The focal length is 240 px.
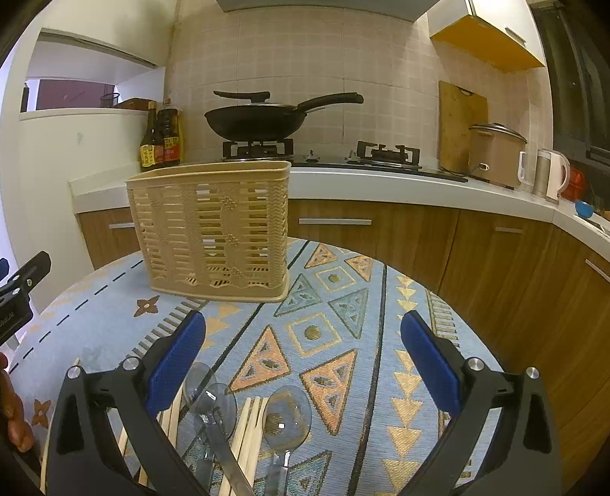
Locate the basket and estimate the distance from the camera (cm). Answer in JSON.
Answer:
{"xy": [213, 228], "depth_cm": 22.4}

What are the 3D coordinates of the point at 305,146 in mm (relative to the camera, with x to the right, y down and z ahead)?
(4, -432, 950)

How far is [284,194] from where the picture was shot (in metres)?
0.220

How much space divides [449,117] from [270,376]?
1216 mm

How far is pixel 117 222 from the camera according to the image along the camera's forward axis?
1.474ft

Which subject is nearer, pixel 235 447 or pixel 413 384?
pixel 235 447

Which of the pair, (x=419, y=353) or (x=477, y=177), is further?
(x=477, y=177)

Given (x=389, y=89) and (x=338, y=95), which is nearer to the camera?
(x=338, y=95)

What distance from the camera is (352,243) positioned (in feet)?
1.619

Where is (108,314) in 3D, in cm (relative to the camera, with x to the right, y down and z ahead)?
(-24.6, 8.3, 21.1)

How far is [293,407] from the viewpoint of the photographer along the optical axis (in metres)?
0.150

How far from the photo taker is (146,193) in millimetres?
206

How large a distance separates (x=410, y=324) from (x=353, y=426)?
0.341ft

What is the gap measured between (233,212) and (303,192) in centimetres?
23.8

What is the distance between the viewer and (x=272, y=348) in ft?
0.671

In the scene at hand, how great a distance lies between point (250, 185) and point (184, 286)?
0.495ft

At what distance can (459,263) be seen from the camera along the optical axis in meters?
0.528

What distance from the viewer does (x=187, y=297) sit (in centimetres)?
26.1
